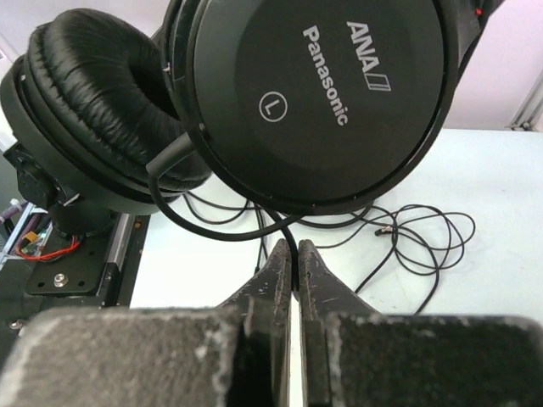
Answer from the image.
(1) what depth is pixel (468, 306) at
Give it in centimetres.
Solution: Estimated at 41.0 cm.
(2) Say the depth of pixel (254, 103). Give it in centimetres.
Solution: Roughly 7.9 cm.
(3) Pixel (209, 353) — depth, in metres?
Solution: About 0.033 m.
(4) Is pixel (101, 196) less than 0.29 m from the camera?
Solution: Yes.
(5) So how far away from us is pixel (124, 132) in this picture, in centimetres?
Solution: Approximately 10.2 cm.
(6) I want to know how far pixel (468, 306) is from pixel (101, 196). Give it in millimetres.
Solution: Estimated: 426 mm.
